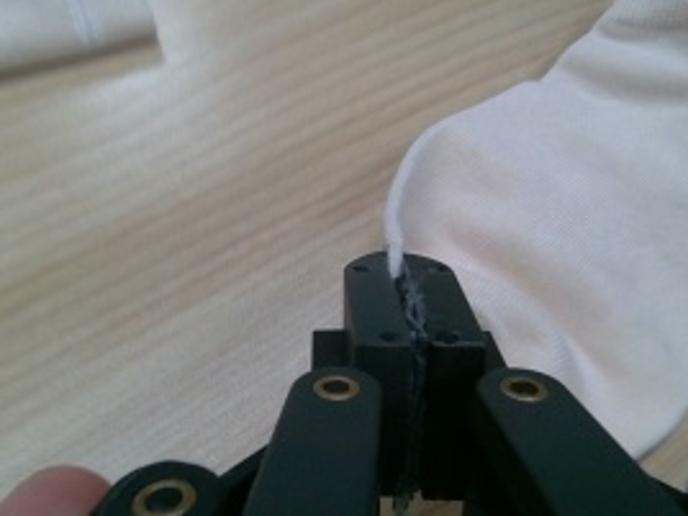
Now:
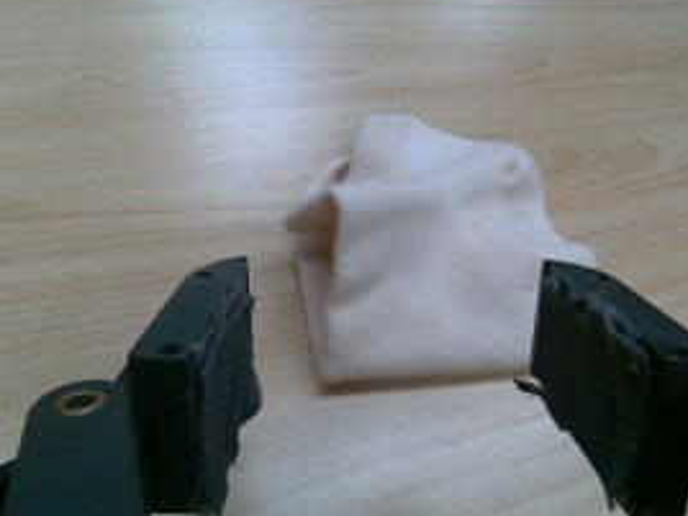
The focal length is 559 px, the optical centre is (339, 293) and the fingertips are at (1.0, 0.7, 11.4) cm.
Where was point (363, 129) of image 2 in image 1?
out of view
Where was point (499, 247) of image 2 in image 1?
out of view
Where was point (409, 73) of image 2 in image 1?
out of view
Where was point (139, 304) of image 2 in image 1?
out of view
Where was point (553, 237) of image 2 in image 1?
out of view
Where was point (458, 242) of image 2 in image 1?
out of view
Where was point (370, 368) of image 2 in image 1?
out of view
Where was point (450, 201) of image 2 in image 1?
out of view
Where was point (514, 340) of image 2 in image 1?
[40, 23]
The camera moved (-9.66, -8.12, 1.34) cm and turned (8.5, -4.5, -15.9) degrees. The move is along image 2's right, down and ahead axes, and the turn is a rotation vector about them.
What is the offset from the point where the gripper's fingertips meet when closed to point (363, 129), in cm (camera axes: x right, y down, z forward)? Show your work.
Match in image 1: out of view, so can't triangulate
Estimated depth ≈ 18.8 cm
Right of the camera = (x − centre x) × depth ÷ focal length = (363 − 339) × 18.8 ÷ 559 = 0.8 cm
Down from the camera = (y − centre y) × depth ÷ focal length = (129 − 293) × 18.8 ÷ 559 = -5.5 cm
From the fingertips = (right, down, depth) − fingertips = (0.8, -5.5, 18.8) − (1.0, 0.7, 11.4) = (-0.2, -6.2, 7.4) cm
Between the fingers? no
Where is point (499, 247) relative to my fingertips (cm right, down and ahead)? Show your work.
Match in image 1: out of view, so can't triangulate
Estimated depth ≈ 15.9 cm
Right of the camera = (x − centre x) × depth ÷ focal length = (499 − 339) × 15.9 ÷ 559 = 4.6 cm
Down from the camera = (y − centre y) × depth ÷ focal length = (247 − 293) × 15.9 ÷ 559 = -1.3 cm
From the fingertips = (right, down, depth) − fingertips = (4.6, -1.3, 15.9) − (1.0, 0.7, 11.4) = (3.6, -2.0, 4.5) cm
Between the fingers? no
